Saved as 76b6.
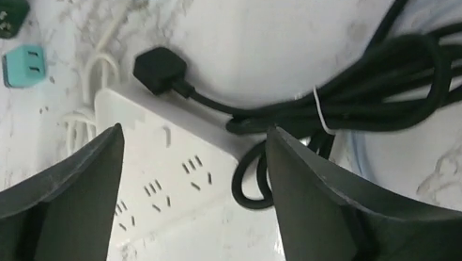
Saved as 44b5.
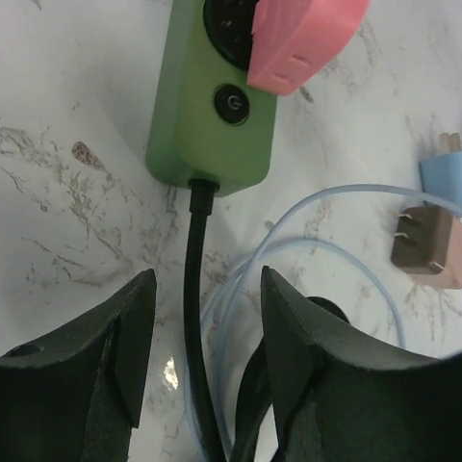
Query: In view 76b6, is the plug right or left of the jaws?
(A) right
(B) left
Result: (B) left
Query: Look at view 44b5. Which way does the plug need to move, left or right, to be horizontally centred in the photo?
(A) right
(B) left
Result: (B) left
